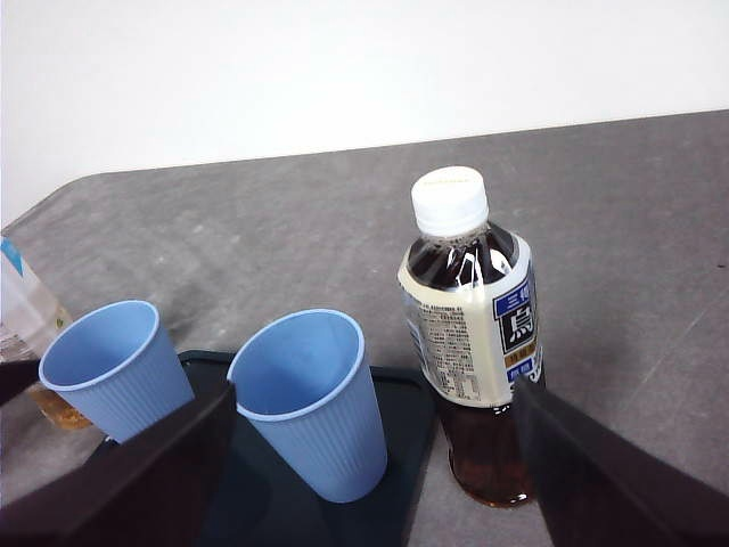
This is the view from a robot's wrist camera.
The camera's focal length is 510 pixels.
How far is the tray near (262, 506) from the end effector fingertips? Distance is 0.265 metres.
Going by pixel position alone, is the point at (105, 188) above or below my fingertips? In the shot, the point at (105, 188) is above the fingertips.
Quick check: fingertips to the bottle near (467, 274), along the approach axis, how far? That'd be 0.093 metres.
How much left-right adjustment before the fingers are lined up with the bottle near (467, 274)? Maybe 0.038 metres to the right.
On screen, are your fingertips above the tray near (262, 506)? Yes.
